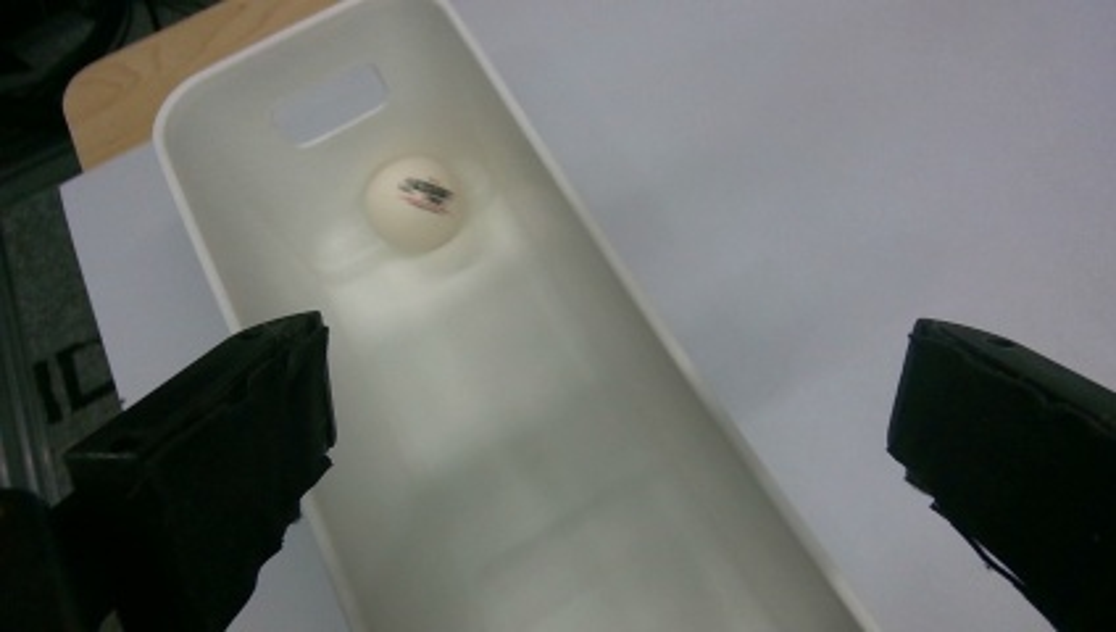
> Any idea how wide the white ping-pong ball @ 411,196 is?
About 37 millimetres.
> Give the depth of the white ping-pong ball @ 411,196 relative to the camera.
I'd estimate 225 millimetres.
